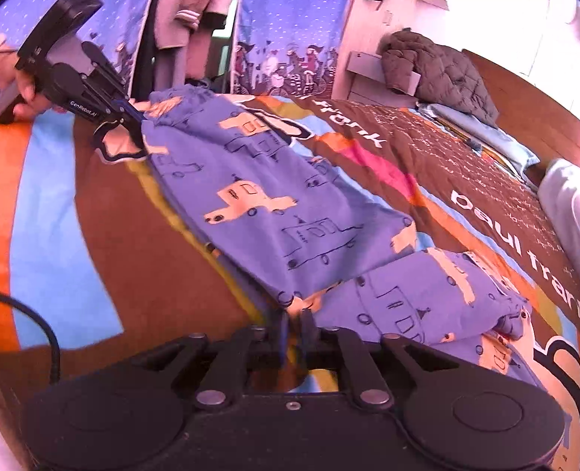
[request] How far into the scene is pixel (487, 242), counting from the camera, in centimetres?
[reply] 36 cm
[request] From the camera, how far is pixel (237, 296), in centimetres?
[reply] 17 cm
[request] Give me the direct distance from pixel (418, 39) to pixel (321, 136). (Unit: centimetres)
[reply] 143 cm
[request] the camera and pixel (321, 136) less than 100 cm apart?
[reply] yes
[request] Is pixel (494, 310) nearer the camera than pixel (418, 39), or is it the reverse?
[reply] pixel (494, 310)
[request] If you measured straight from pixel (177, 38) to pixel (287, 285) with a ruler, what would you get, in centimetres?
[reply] 96 cm
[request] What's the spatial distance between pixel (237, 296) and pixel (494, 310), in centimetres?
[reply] 23 cm
